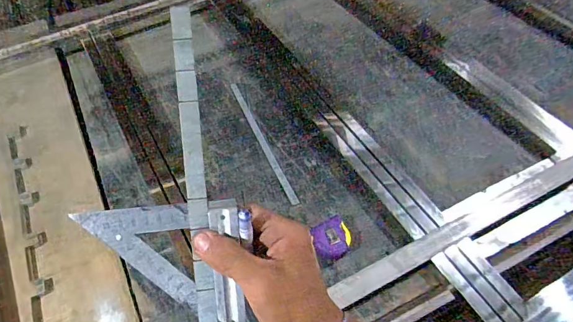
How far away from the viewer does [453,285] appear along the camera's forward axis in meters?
0.69

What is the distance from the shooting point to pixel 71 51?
1.04 meters

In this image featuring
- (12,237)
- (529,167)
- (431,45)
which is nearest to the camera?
(12,237)

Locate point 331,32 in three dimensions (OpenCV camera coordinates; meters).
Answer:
(0.131, -0.378, 1.171)

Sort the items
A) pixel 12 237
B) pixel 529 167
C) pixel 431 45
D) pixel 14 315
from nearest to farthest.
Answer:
pixel 14 315 < pixel 12 237 < pixel 529 167 < pixel 431 45

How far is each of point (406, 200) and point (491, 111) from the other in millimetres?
346

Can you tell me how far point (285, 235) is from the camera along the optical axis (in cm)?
30.5

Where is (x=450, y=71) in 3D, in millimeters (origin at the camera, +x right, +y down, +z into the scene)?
(407, -223, 1010)

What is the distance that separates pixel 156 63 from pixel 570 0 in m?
1.22

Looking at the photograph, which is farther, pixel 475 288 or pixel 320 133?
pixel 320 133

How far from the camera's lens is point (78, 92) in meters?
0.97

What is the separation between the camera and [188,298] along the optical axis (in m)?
0.30

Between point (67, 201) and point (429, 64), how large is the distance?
0.92 m

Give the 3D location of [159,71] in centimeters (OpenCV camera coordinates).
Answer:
(-34.5, -24.4, 104.4)

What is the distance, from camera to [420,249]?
0.71 m

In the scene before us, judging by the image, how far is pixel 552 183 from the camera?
806 mm

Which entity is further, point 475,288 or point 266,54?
point 266,54

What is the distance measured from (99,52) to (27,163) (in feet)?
1.23

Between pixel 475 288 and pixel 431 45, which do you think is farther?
pixel 431 45

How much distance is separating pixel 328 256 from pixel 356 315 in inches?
4.25

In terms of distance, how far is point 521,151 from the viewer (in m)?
0.88

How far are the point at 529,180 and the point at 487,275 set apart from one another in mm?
238

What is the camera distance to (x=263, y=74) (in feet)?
3.29
